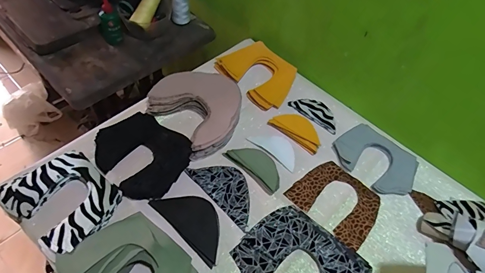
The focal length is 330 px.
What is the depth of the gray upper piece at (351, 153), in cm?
64.4
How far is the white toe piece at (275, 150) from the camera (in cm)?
65.1
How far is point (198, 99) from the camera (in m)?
0.648
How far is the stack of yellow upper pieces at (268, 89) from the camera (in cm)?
74.4
